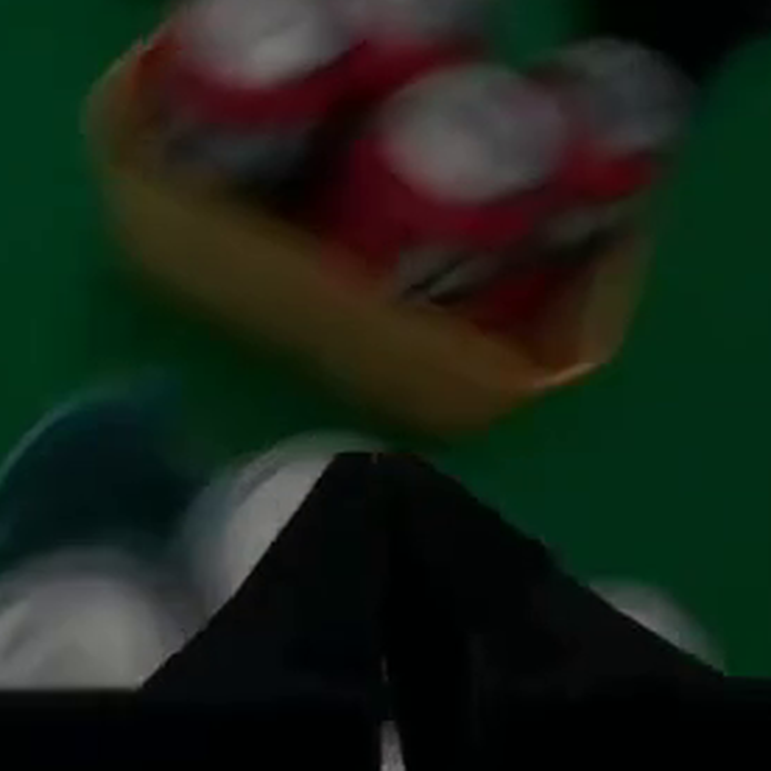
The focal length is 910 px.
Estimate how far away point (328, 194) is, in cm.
30.7
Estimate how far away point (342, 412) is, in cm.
37.4
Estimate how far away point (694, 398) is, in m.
0.428
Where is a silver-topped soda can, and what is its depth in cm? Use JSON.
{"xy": [241, 62], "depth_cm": 28.1}
